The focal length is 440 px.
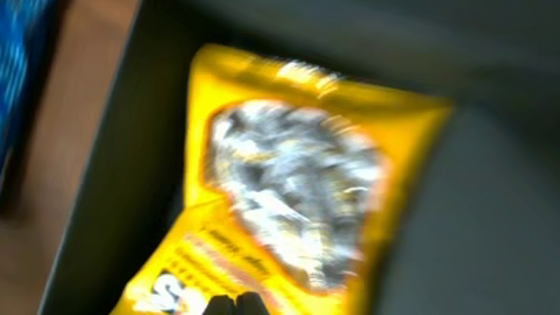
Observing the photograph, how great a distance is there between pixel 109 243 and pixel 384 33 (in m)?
0.154

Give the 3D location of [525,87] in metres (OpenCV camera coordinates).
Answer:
(0.077, -0.022, 0.150)

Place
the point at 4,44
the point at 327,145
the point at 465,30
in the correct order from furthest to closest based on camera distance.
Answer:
the point at 4,44 → the point at 327,145 → the point at 465,30

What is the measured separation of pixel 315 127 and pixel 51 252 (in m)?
0.205

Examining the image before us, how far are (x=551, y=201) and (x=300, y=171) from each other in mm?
100

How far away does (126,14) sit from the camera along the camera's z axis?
0.854 feet

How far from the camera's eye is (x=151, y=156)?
209 millimetres

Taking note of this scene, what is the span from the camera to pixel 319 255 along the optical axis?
0.621 feet

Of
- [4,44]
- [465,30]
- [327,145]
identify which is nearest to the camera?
[465,30]

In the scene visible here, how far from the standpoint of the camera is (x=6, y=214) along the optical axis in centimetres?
29.4

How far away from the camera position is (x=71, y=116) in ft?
0.898

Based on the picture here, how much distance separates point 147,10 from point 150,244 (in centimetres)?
12.5

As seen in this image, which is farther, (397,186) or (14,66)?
(14,66)

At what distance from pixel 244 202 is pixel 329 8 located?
3.67 inches

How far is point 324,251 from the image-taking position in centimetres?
18.9

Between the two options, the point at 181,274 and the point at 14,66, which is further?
the point at 14,66

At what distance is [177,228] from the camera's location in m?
0.209

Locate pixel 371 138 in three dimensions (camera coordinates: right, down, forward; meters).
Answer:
(0.037, -0.008, 0.187)

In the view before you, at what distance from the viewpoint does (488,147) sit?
0.196 metres

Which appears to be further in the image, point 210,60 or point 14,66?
point 14,66

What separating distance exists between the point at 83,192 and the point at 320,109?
0.107 metres

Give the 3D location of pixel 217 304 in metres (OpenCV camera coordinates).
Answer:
(-0.013, 0.030, 0.087)

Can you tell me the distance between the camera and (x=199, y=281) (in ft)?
0.662
